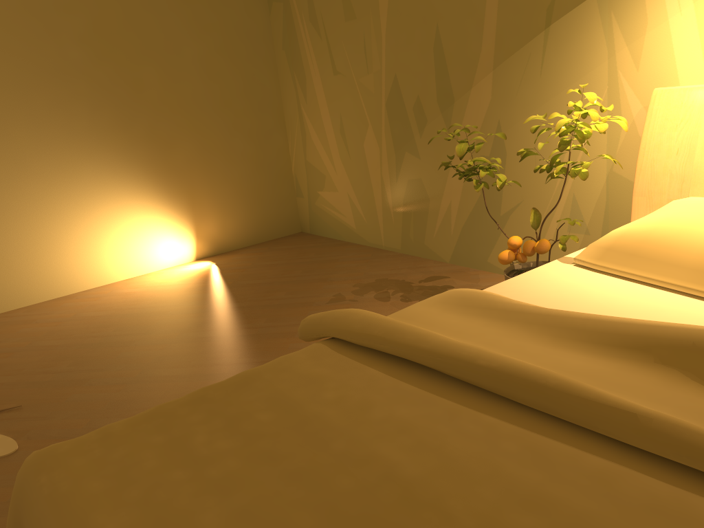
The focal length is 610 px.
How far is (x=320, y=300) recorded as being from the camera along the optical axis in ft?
10.3

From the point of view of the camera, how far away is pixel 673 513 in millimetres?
828

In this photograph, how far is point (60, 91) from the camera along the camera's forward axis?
3628 mm

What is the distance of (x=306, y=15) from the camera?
3.99m

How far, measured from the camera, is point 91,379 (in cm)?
253

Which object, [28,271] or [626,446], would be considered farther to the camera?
[28,271]

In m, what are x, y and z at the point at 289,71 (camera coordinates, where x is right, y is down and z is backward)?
(-0.44, -1.37, -4.32)

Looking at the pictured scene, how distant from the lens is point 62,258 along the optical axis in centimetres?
378

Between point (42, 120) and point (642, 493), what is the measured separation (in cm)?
372

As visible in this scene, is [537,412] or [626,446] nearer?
[626,446]

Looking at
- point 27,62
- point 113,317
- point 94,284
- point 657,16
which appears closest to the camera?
point 657,16

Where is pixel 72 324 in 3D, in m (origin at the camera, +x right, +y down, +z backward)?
(-1.50, 0.32, -3.27)

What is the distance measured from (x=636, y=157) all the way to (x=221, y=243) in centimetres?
287

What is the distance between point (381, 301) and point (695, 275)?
5.26 ft

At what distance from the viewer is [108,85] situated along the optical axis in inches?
149

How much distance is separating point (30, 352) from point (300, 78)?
2.46 m

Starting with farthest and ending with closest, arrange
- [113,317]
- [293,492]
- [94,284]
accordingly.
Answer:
[94,284] > [113,317] > [293,492]

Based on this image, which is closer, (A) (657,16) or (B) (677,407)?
(B) (677,407)

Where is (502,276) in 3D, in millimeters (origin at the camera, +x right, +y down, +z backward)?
(783, 63, -3179)

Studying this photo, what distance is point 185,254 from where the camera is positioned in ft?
13.9

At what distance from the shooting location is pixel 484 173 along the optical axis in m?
2.45

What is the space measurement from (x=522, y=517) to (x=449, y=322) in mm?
747

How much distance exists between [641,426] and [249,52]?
3.96 metres
